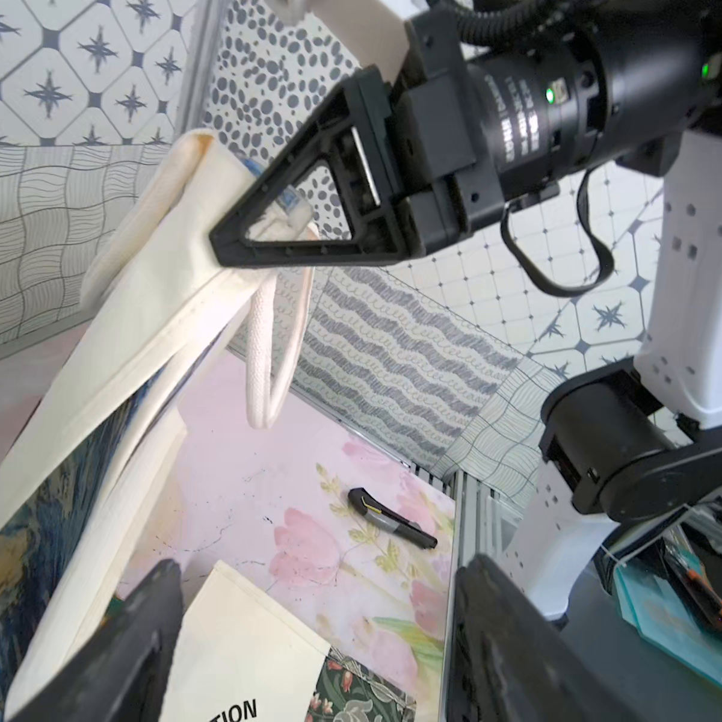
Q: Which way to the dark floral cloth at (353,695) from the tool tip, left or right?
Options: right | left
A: right
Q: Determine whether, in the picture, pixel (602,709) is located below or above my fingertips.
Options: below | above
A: below
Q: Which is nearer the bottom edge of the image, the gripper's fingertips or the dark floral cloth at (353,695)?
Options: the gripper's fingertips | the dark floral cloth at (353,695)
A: the dark floral cloth at (353,695)
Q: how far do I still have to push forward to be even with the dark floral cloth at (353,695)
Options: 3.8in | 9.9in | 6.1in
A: 6.1in
